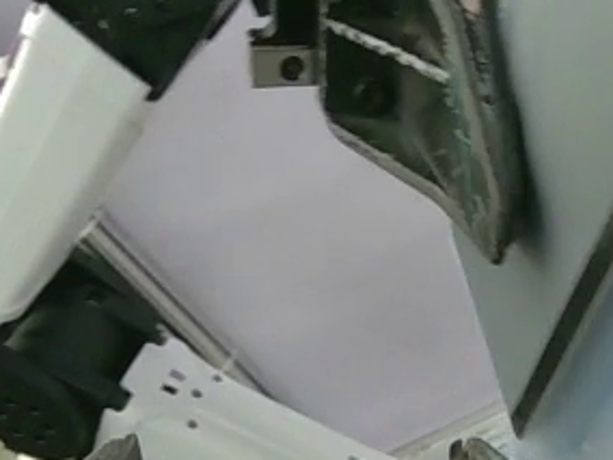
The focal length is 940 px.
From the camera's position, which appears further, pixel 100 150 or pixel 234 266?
pixel 234 266

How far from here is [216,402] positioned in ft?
1.584

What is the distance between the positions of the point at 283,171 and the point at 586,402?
2.001 ft

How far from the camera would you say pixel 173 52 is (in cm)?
32.8

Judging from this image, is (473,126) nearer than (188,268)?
Yes

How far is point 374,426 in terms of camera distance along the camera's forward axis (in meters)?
0.877

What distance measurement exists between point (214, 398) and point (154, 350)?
41mm

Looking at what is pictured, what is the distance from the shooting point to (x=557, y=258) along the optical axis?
0.149 m

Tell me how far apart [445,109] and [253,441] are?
0.324 m

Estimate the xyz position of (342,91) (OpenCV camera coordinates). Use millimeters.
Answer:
(8, -31, 217)

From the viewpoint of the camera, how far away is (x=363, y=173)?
0.746m

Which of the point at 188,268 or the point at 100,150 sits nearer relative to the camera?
the point at 100,150

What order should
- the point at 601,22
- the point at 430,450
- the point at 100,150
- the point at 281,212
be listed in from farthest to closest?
the point at 430,450 > the point at 281,212 > the point at 100,150 > the point at 601,22

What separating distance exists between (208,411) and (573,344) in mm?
349

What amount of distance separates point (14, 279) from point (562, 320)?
33.1 centimetres

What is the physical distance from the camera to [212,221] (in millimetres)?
798

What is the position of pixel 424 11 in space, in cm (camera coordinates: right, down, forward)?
(2.4, -4.3, 19.4)

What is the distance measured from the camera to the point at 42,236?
0.411 m

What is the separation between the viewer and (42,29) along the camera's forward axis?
1.109ft

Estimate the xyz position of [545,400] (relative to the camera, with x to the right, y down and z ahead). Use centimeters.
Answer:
(4.3, 3.1, 16.6)

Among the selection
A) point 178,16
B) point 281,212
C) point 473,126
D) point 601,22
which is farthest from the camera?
point 281,212

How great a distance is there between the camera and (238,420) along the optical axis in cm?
48.0

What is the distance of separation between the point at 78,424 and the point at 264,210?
35.3cm
